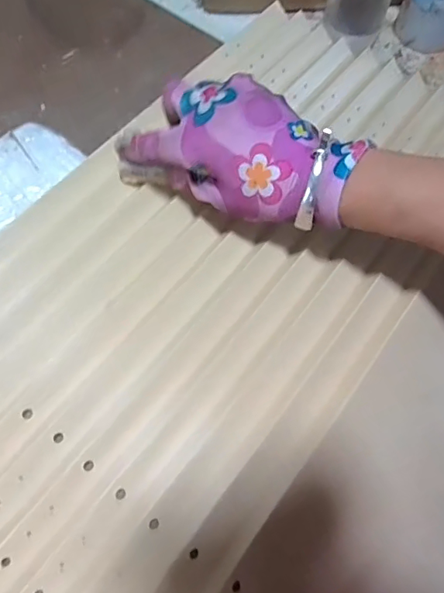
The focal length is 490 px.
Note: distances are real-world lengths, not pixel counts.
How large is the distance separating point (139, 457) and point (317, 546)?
125 mm

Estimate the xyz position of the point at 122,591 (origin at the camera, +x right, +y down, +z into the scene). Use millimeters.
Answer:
(-54, 161, 274)

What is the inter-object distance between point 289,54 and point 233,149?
0.203 meters

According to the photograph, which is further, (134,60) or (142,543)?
(134,60)

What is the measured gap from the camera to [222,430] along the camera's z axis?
1.039 ft

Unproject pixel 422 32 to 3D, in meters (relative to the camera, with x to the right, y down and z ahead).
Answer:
(0.267, -0.352, 0.649)

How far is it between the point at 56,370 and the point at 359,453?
0.677ft

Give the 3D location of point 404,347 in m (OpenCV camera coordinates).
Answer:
(0.130, 0.036, 0.351)

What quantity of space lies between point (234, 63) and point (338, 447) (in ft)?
1.116

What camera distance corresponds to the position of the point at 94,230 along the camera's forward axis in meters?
0.370

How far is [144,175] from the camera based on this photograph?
0.376m

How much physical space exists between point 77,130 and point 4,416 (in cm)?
36.3

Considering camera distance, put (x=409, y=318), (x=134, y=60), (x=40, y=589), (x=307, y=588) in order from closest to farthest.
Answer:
(x=40, y=589), (x=307, y=588), (x=409, y=318), (x=134, y=60)

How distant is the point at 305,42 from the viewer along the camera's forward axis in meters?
0.459

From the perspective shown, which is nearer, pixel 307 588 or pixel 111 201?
pixel 307 588

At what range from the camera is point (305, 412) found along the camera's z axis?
324 millimetres

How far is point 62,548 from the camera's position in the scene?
28.1cm

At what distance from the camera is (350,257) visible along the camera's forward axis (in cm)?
37.3

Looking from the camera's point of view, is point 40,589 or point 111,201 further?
point 111,201

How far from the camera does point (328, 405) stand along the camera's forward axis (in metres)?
0.325

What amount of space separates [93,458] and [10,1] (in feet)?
2.039

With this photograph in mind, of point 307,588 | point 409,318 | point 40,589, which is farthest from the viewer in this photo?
point 409,318

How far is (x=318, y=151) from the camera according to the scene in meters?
0.300
